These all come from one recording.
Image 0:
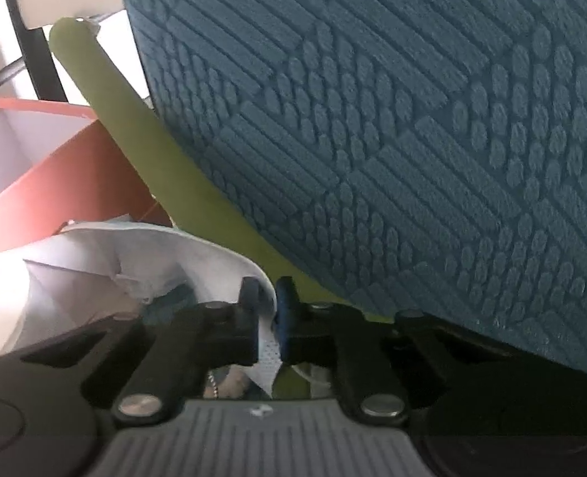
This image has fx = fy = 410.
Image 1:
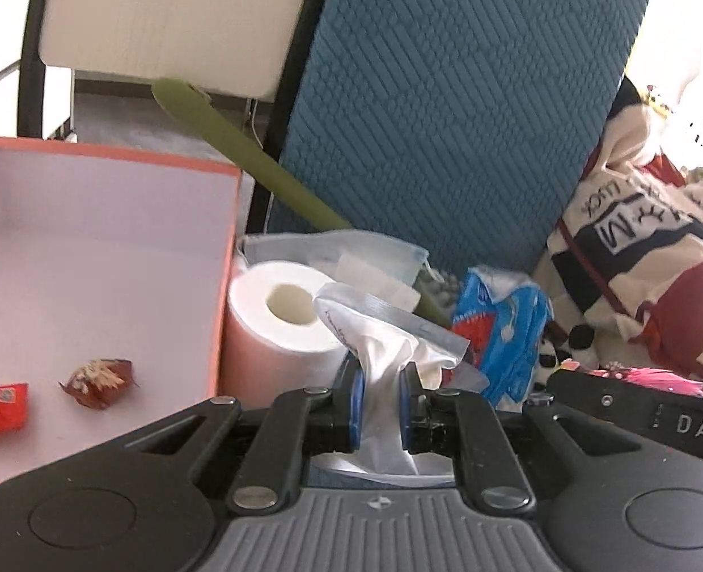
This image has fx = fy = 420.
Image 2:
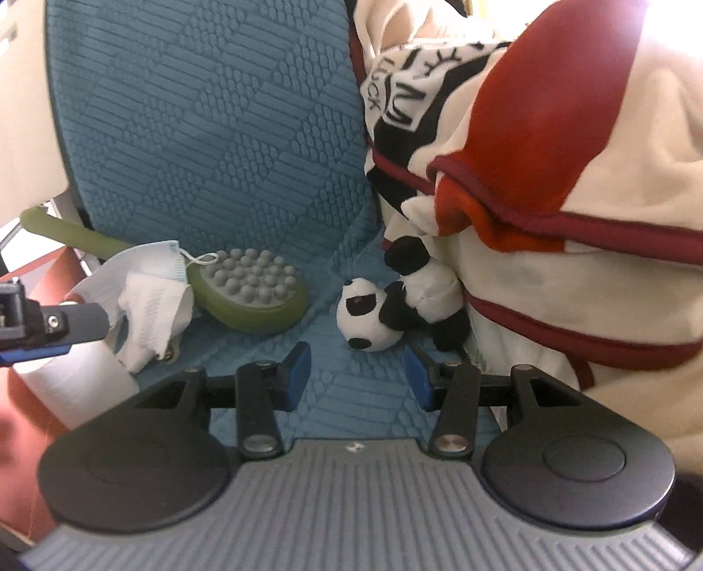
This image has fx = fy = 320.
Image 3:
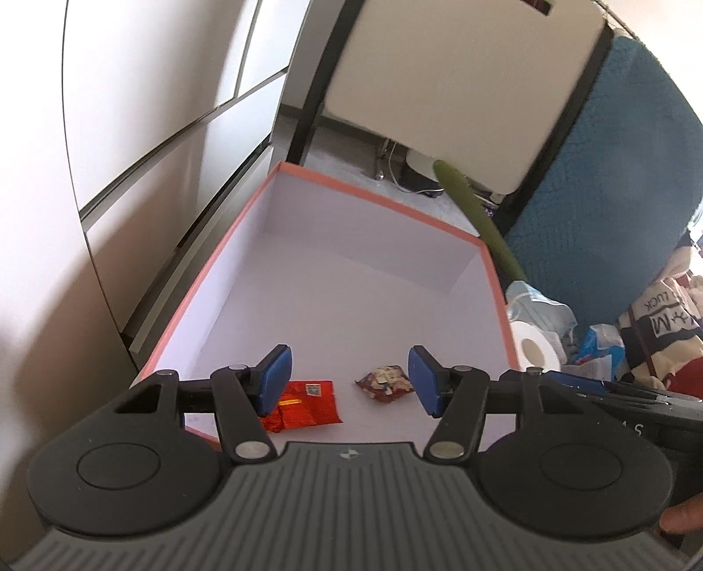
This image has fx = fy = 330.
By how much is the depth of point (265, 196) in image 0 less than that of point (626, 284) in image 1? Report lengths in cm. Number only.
16

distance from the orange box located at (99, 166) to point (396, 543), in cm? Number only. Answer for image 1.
44

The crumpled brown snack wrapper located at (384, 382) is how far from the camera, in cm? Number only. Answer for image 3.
34

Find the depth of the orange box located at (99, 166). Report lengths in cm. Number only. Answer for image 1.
37

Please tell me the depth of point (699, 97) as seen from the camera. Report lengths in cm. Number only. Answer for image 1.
202

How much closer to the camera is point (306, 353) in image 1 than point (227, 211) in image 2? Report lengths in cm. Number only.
8

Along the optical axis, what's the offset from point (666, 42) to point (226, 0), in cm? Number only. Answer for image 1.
-146

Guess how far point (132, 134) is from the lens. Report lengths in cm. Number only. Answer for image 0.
24

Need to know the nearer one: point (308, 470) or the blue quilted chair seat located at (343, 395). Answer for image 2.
point (308, 470)

